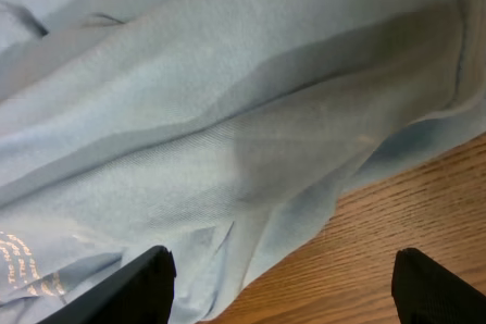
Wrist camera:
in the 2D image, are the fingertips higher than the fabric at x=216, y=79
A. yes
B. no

B. no

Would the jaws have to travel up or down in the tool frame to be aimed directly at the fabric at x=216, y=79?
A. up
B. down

A. up

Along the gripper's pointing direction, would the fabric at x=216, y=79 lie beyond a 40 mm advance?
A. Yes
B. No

A. Yes

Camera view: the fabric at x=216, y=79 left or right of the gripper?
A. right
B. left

B. left

